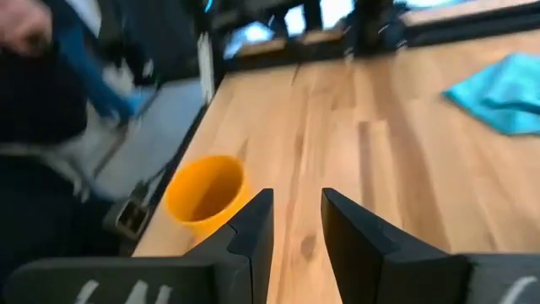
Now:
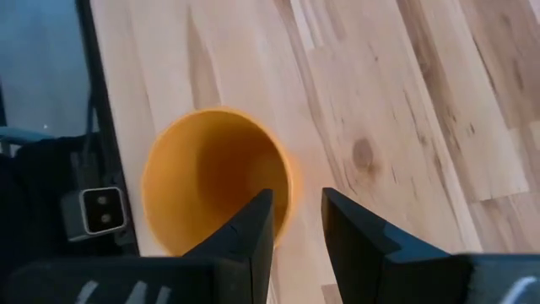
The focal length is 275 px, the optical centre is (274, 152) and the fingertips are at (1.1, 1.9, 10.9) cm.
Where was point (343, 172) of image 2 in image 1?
[290, 255]
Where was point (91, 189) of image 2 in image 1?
[135, 201]
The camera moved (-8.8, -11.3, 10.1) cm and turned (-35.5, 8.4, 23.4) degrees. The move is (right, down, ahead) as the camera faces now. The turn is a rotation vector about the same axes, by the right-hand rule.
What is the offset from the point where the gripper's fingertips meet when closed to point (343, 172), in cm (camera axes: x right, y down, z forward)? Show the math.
Same point in image 1: (290, 255)
Lens distortion: small
Corrected for the turn = (290, 255) rotated by (35.5, -8.4, -23.4) degrees = (253, 77)
Parallax in y = 77 − 172 = -95 px
Pixels from centre = 77 − 152 = -75 px
Depth = (focal length × move down − pixels from centre × move ahead) ÷ parallax = (275 × (-11.3) − (-75) × 10.1) ÷ (-95) = (-3107.5 − (-757.5)) ÷ (-95) = -2350 ÷ (-95) = 24.7 cm
Right of the camera = (x − centre x) × depth ÷ focal length = (343 − 274) × 24.7 ÷ 275 = 6.2 cm
Down from the camera = (y − centre y) × depth ÷ focal length = (172 − 152) × 24.7 ÷ 275 = 1.8 cm
Offset = (right, down, depth) − fingertips = (6.2, 1.8, 24.7) − (1.1, 1.9, 10.9) = (5.1, -0.1, 13.8) cm
Would closing now pinch that exact spot? no
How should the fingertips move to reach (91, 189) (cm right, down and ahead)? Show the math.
Same point in image 1: (135, 201)
Lens distortion: small
Corrected for the turn = (135, 201) rotated by (35.5, -8.4, -23.4) degrees = (75, 93)
Parallax in y = 93 − 189 = -96 px
Pixels from centre = 93 − 152 = -59 px
Depth = (focal length × move down − pixels from centre × move ahead) ÷ parallax = (275 × (-11.3) − (-59) × 10.1) ÷ (-96) = (-3107.5 − (-595.9)) ÷ (-96) = -2511.6 ÷ (-96) = 26.2 cm
Right of the camera ≈ -17.7 cm
Down from the camera ≈ 3.6 cm
Offset = (right, down, depth) − fingertips = (-17.7, 3.6, 26.2) − (1.1, 1.9, 10.9) = (-18.8, 1.7, 15.3) cm
Would closing now pinch that exact spot? no
